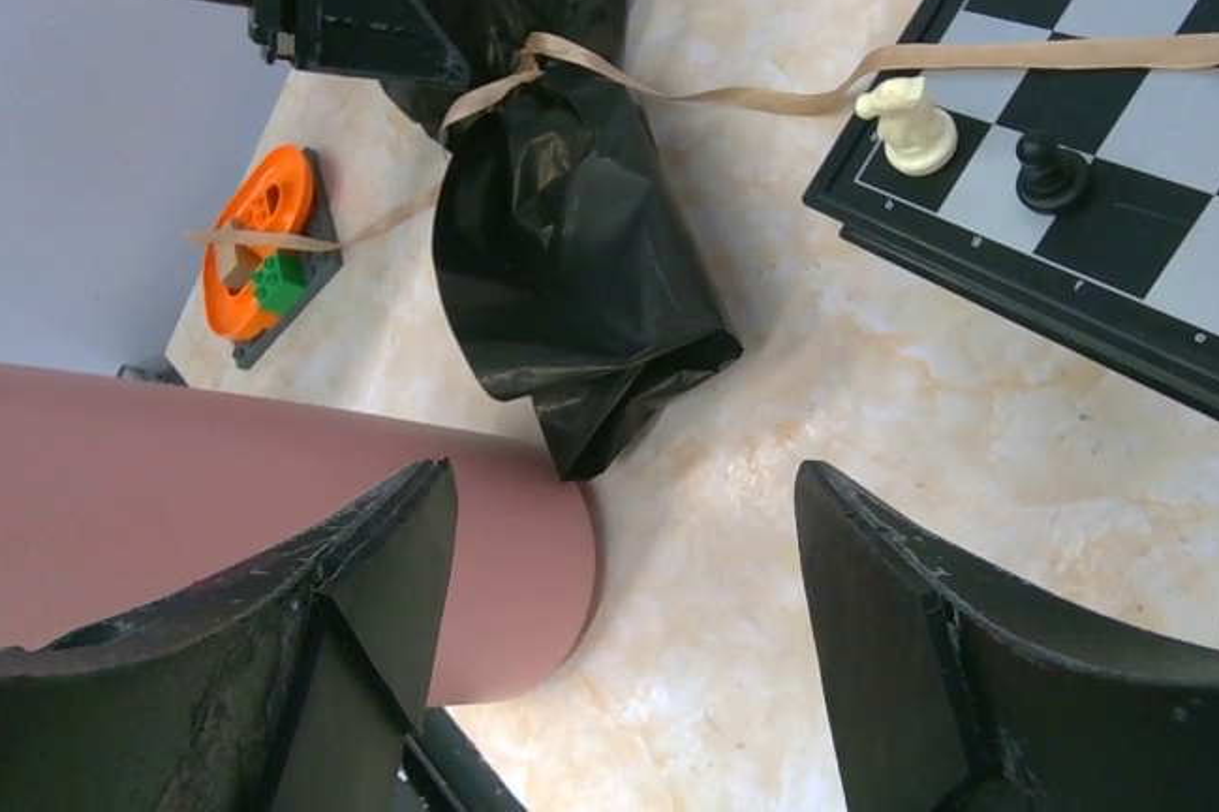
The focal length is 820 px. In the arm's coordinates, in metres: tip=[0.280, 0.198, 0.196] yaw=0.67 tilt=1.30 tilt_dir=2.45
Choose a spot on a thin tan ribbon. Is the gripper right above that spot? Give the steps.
Thin tan ribbon: pixel (1163, 51)
Going straight down, the gripper lands at: (928, 574)
Error right in the image: about 0.105 m
Error up in the image: about 0.145 m
Image right, in the arm's axes = (cos(yaw), sin(yaw)) = (cos(0.67), sin(0.67)) = (0.784, 0.621)
Image up, in the arm's axes = (-sin(yaw), cos(yaw)) = (-0.621, 0.784)
Move = error right * image right + error up * image up = 0.105 * (0.784, 0.621) + 0.145 * (-0.621, 0.784) = (-0.008, 0.179) m
Goal = tip + move = (0.280, 0.198) + (-0.008, 0.179) = (0.272, 0.377) m
Length of the move = sqrt((-0.008)^2 + 0.179^2) = 0.179 m
Lined up (within 0.02 m)? 0.179 >= 0.02, so no
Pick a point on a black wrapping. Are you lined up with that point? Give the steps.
Black wrapping: pixel (588, 322)
Going straight down, the gripper lands at: (928, 574)
Error right in the image: about -0.104 m
Error up in the image: about 0.100 m
Image right, in the arm's axes = (cos(yaw), sin(yaw)) = (cos(0.67), sin(0.67)) = (0.784, 0.621)
Image up, in the arm's axes = (-sin(yaw), cos(yaw)) = (-0.621, 0.784)
Move = error right * image right + error up * image up = -0.104 * (0.784, 0.621) + 0.100 * (-0.621, 0.784) = (-0.144, 0.014) m
Goal = tip + move = (0.280, 0.198) + (-0.144, 0.014) = (0.136, 0.212) m
Length of the move = sqrt((-0.144)^2 + 0.014^2) = 0.145 m
Lined up (within 0.02 m)? 0.145 >= 0.02, so no
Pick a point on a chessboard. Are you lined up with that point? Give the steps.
Chessboard: pixel (1186, 281)
Going straight down, the gripper lands at: (928, 574)
Error right in the image: about 0.096 m
Error up in the image: about 0.071 m
Image right, in the arm's axes = (cos(yaw), sin(yaw)) = (cos(0.67), sin(0.67)) = (0.784, 0.621)
Image up, in the arm's axes = (-sin(yaw), cos(yaw)) = (-0.621, 0.784)
Move = error right * image right + error up * image up = 0.096 * (0.784, 0.621) + 0.071 * (-0.621, 0.784) = (0.031, 0.115) m
Goal = tip + move = (0.280, 0.198) + (0.031, 0.115) = (0.311, 0.313) m
Length of the move = sqrt(0.031^2 + 0.115^2) = 0.119 m
Lined up (within 0.02 m)? 0.119 >= 0.02, so no
